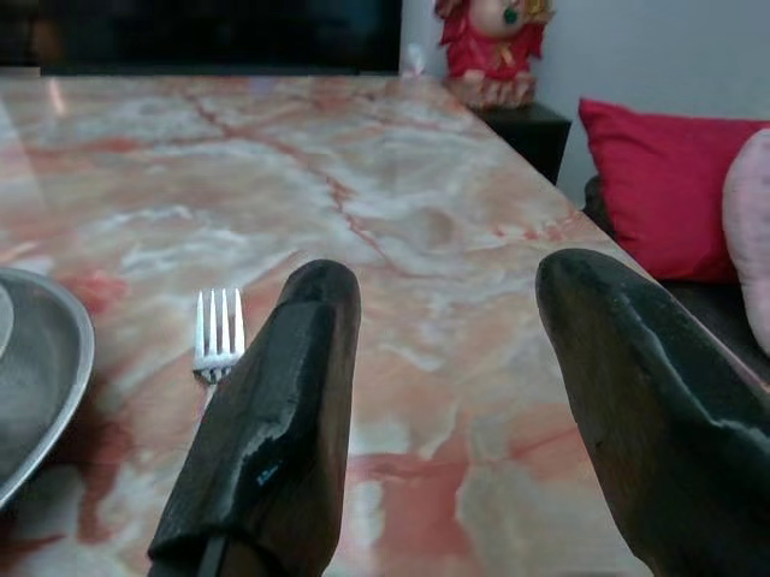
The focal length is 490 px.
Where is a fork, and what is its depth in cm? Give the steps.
Position in the image: (218, 354)
Edges: (195, 337), (244, 337)
Span in the image = 244 - 195 = 49 px
Physical span ~ 2.5 cm
Distance = focal length * physical span / span in the image = 490 * 2.5 / 49 = 25.0 cm
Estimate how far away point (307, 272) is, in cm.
9.4
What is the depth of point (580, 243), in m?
0.353
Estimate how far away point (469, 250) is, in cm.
33.6
